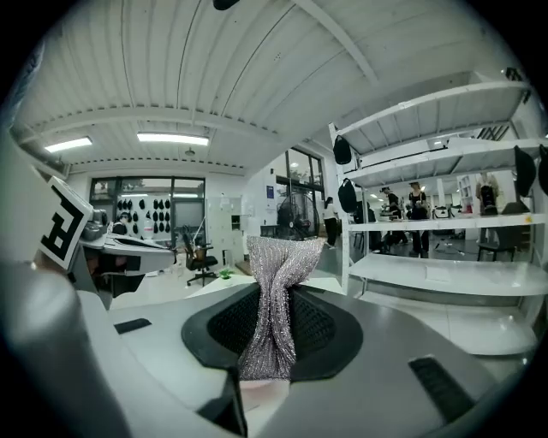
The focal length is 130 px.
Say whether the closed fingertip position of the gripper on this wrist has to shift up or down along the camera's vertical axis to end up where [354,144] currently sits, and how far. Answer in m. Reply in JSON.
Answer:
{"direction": "up", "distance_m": 0.824}

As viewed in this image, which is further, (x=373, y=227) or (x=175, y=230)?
(x=175, y=230)

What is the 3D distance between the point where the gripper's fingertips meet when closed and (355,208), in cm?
101.8

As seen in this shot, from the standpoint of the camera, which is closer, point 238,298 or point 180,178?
point 238,298

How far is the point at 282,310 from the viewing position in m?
0.085

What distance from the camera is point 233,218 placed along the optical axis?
3151 mm

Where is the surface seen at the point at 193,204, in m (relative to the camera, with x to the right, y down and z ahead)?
(-2.200, -0.403, 3.096)

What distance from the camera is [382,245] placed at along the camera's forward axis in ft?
4.774

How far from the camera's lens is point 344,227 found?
0.966 meters

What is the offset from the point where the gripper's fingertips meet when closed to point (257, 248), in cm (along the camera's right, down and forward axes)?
(-0.9, -2.8, 0.5)

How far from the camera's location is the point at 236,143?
240.8cm

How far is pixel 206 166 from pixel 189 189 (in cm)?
78.3

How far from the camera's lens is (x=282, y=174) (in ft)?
15.178

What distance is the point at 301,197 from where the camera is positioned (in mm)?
4877

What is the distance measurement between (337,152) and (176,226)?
3.668 m

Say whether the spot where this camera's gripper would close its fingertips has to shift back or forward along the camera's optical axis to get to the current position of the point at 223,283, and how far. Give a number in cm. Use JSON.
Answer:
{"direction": "forward", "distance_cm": 49.7}

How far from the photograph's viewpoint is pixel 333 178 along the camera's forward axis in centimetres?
576.2

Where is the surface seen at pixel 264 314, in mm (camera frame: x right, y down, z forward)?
(-9, 74, 87)

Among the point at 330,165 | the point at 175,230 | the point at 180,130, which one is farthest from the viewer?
the point at 330,165

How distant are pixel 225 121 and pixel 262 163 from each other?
1.467 metres

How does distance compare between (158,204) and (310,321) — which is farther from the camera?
(158,204)

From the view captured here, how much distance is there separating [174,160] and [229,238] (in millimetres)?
2512

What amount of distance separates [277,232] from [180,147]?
354.3 cm

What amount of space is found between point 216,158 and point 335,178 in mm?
5330

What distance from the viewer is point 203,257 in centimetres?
196.8

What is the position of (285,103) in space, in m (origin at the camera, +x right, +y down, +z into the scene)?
(0.152, -1.732, 1.516)

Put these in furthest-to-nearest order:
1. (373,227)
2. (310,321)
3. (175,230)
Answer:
(175,230), (373,227), (310,321)
